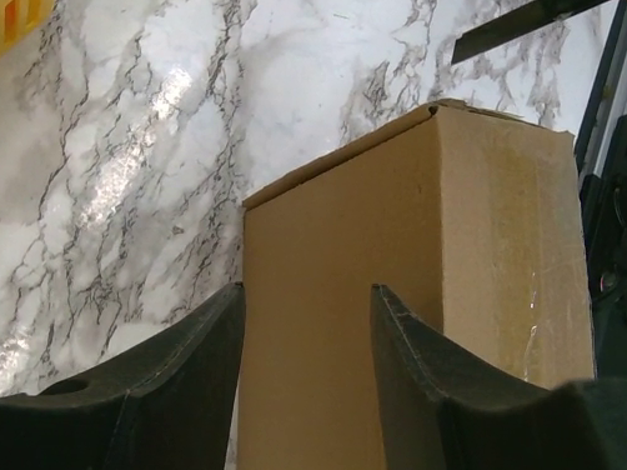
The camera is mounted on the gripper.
Can you tell how far the surface at (365, 180) is from the camera (centimeters)?
18.0
What depth would a depth sensor at the camera report for the surface at (587, 224) (centimeters)?
45.6
Give the depth of the surface at (187, 20) relative to the camera. I need it in centimeters.
31.1
How much extra depth does the surface at (306, 259) have over the surface at (496, 278) (centimeters)?
7.5
